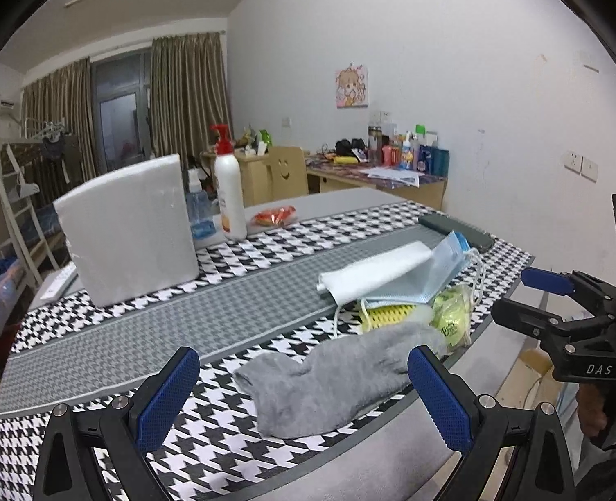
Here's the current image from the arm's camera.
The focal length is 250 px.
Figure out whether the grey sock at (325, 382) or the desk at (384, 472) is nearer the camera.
the desk
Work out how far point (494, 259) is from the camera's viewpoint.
about 14.1 inches
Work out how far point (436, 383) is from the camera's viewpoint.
about 3.0 inches
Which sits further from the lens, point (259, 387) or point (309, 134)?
point (309, 134)
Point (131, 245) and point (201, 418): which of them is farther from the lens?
point (131, 245)
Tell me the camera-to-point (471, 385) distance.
about 6.3 inches
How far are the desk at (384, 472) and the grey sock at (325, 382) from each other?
about 3.2 inches
